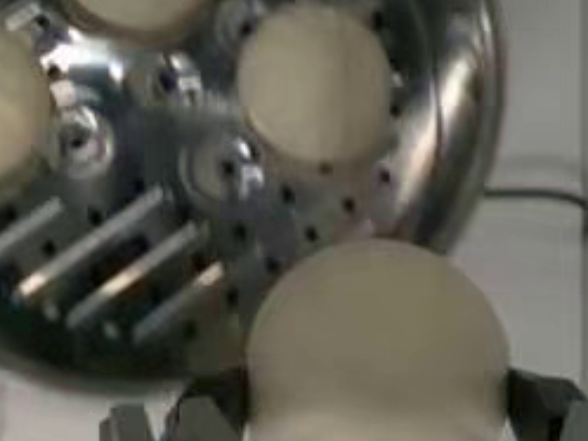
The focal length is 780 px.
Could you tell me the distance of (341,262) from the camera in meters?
0.233

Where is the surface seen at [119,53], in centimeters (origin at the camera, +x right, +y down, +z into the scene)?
(-8.6, -8.3, 38.7)

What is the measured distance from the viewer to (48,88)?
370 mm

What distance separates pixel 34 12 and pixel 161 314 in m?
0.160

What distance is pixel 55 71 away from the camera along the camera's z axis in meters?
0.381

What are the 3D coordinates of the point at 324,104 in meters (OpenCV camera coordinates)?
(0.015, -0.055, 0.366)

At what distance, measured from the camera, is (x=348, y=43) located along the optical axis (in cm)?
36.5

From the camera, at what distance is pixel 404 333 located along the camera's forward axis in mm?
221

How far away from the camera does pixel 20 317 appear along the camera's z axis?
1.167 ft

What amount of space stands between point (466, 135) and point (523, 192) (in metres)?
0.243

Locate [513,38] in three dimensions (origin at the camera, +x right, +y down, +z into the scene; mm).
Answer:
(175, -145, 602)

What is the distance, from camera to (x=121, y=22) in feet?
1.239

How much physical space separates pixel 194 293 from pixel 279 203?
0.060 metres

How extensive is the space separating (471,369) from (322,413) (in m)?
0.045

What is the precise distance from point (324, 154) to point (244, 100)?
4.8cm

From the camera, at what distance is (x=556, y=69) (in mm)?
602

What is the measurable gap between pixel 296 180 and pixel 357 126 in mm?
42

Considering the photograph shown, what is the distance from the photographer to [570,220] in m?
0.579
